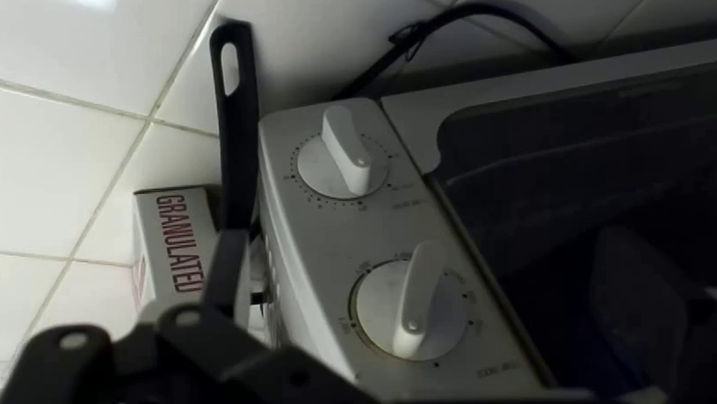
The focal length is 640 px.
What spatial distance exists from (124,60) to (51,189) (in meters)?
0.088

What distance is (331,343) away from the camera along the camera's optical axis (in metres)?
0.235

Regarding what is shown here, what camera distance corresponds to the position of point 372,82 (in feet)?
1.124

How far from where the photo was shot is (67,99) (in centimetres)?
28.1

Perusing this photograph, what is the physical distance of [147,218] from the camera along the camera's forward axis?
1.082 feet

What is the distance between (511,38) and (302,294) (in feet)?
0.630

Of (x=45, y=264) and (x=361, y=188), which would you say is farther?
(x=45, y=264)

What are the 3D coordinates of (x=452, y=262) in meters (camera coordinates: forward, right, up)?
(0.263, 0.037, -0.024)

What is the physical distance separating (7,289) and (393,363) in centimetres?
25.4

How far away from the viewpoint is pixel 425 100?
1.078ft

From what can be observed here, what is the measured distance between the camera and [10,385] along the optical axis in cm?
9.5

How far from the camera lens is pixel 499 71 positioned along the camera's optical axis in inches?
14.69

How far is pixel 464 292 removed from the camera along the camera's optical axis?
0.254 m

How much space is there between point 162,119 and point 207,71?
3.5 cm

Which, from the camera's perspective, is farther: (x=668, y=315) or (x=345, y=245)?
(x=345, y=245)

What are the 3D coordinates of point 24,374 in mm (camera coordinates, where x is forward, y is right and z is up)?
(97, -52, -27)

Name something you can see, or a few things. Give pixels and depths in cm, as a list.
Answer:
- black handle (236, 121): 30.5 cm
- bottom knob (412, 308): 23.1 cm
- box (182, 246): 32.6 cm

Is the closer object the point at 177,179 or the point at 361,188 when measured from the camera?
the point at 361,188
